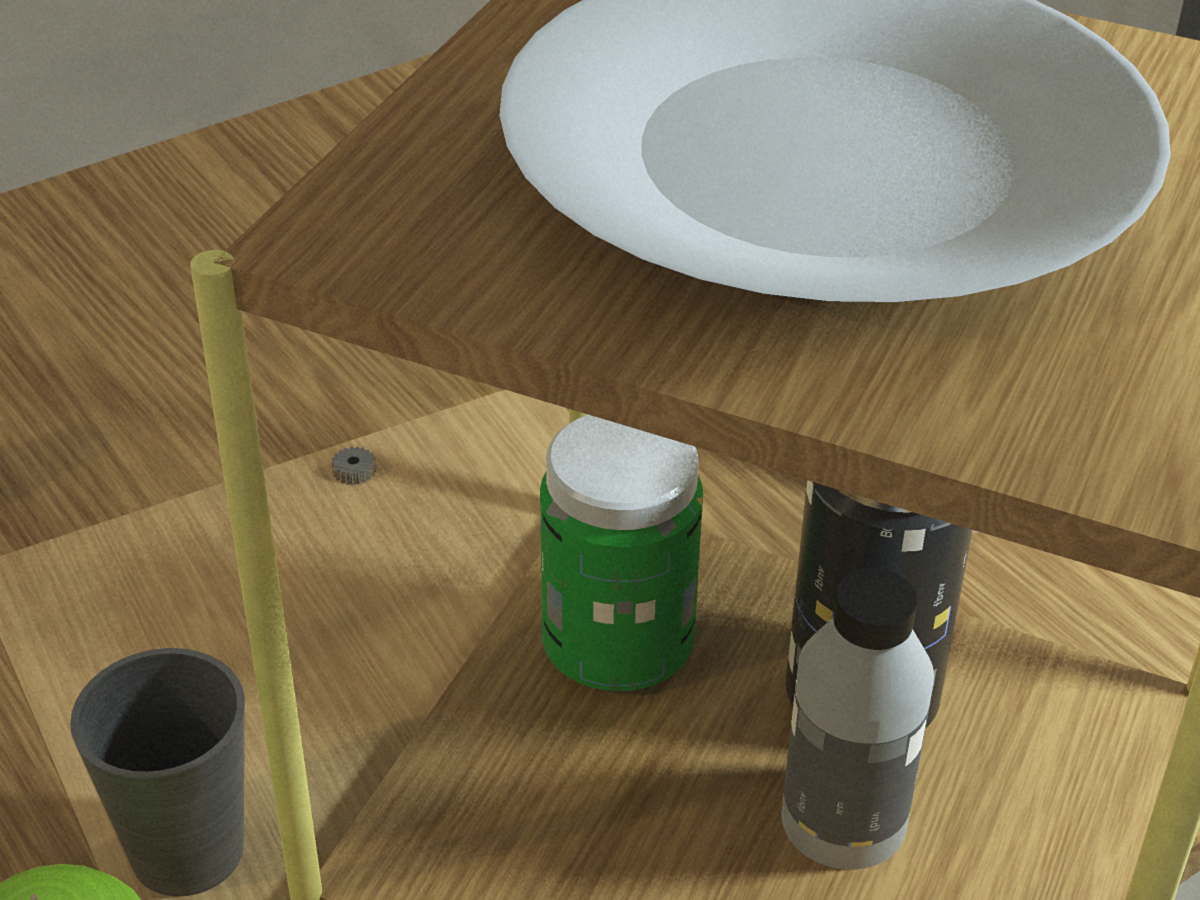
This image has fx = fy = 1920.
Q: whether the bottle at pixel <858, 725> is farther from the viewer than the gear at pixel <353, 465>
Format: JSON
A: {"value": false}
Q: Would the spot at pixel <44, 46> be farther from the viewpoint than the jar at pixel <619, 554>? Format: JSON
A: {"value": true}
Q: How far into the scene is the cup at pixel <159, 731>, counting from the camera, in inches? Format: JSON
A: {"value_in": 31.1}
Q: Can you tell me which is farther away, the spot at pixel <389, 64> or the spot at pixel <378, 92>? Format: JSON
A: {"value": "spot at pixel <389, 64>"}
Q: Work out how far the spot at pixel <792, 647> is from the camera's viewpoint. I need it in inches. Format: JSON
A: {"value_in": 32.5}
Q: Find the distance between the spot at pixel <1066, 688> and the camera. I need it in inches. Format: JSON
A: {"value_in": 33.7}
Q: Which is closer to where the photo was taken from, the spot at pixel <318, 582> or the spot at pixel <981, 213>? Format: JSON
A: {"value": "spot at pixel <981, 213>"}
